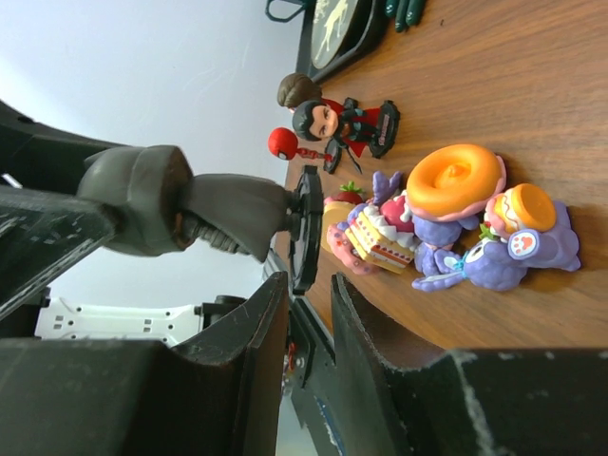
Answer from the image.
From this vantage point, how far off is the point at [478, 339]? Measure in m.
roughly 0.235 metres
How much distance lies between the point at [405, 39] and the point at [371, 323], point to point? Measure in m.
roughly 0.360 metres
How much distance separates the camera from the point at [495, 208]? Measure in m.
roughly 0.183 metres
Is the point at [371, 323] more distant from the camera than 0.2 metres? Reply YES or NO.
NO
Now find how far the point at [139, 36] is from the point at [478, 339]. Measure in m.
roughly 0.753 metres
